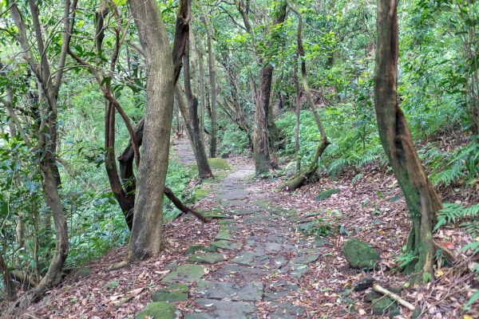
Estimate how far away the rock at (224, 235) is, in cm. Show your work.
Edges: (215, 237), (232, 238)
Real span ≈ 27.9 cm
Span in the image = sqrt((232 - 215)^2 + (238 - 237)^2) = 17 px
Focal length ≈ 370 px
Distance from the camera = focal length * real span / span in the image = 370 * 27.9 / 17 = 607.2 cm
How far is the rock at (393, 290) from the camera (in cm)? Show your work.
Edges: (383, 287), (401, 293)
Real span ≈ 17.5 cm
Span in the image = sqrt((401 - 383)^2 + (293 - 287)^2) = 19 px
Distance from the camera = focal length * real span / span in the image = 370 * 17.5 / 19 = 340.8 cm
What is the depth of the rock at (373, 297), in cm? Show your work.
Edges: (365, 301), (379, 293)
Real span ≈ 15.6 cm
Span in the image = sqrt((379 - 365)^2 + (301 - 293)^2) = 16 px
Distance from the camera = focal length * real span / span in the image = 370 * 15.6 / 16 = 360.8 cm
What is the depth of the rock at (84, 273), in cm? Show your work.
Edges: (75, 276), (91, 269)
Real span ≈ 24.8 cm
Span in the image = sqrt((91 - 75)^2 + (276 - 269)^2) = 17 px
Distance from the camera = focal length * real span / span in the image = 370 * 24.8 / 17 = 539.8 cm
